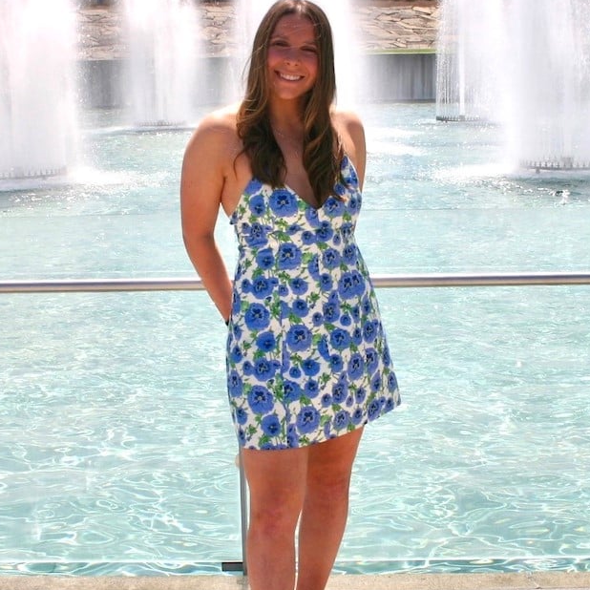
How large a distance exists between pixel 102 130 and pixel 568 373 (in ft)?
85.7

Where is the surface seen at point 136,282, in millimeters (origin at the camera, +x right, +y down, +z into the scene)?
(-484, -40, 3652)

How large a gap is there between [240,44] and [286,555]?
3076 centimetres

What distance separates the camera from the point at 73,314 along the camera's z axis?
477 centimetres

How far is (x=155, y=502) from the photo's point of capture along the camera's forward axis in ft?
15.6

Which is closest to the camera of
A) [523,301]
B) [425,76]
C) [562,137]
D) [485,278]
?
[485,278]

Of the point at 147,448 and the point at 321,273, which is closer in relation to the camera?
the point at 321,273

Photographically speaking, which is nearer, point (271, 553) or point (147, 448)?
point (271, 553)

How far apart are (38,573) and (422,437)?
1.73m

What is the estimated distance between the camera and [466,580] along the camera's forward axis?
3.63m

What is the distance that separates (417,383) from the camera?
5.60m

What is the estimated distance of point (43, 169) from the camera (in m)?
19.7

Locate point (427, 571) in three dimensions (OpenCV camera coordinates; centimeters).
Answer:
(44, 93, 403)

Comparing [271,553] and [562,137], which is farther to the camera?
[562,137]

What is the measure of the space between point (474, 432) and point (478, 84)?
33178 mm

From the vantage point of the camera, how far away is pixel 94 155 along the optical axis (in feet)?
77.2

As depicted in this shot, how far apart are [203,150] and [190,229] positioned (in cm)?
22

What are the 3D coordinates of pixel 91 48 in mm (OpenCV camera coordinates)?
(-7918, -9588, 46369)

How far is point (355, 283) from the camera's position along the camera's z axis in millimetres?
2968

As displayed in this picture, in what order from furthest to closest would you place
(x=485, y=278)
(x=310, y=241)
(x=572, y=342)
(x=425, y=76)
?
(x=425, y=76) → (x=572, y=342) → (x=485, y=278) → (x=310, y=241)

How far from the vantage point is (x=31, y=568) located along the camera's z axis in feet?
13.2

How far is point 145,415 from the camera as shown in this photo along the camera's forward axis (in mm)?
5298

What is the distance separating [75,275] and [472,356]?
356 cm
